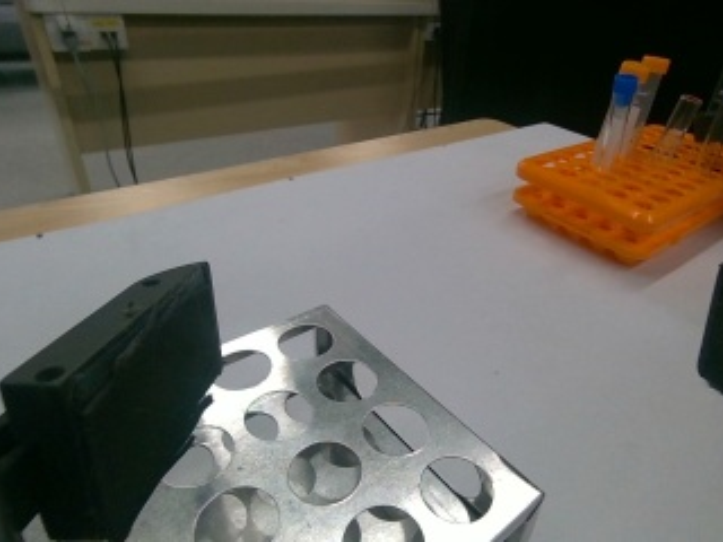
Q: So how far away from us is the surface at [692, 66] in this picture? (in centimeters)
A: approx. 98.5 centimeters
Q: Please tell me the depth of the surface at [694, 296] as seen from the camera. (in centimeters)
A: approx. 32.3 centimeters
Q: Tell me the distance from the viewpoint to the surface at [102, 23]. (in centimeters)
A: approx. 128.3 centimeters
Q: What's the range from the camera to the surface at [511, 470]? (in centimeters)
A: approx. 12.7 centimeters
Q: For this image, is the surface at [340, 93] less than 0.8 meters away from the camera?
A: nope
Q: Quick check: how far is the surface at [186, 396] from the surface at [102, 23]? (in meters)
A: approx. 1.498 meters
